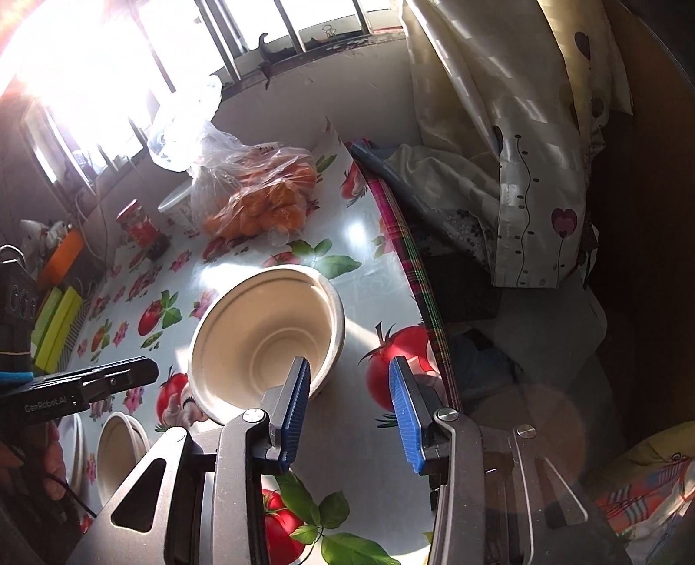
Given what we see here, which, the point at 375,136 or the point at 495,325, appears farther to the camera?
the point at 375,136

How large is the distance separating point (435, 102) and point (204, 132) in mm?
412

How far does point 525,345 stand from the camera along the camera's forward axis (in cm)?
36.7

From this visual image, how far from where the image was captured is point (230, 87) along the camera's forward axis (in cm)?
39.2

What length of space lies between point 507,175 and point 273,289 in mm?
329

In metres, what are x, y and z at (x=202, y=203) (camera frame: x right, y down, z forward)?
(-0.227, -0.144, 0.358)

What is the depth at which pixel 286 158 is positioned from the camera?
1.086 ft

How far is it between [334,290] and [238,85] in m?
0.524

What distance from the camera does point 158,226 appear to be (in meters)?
0.608

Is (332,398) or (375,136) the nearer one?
(332,398)

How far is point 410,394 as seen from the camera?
0.301 feet

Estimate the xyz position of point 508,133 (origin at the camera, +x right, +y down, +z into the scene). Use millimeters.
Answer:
(212, -212, 255)

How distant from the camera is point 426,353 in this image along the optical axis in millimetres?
182

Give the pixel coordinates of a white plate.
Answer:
[72, 449]

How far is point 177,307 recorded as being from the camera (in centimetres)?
32.9

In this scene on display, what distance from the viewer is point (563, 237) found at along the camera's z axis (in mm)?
276

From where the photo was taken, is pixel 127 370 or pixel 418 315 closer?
pixel 127 370

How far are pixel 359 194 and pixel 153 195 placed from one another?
22.99 inches
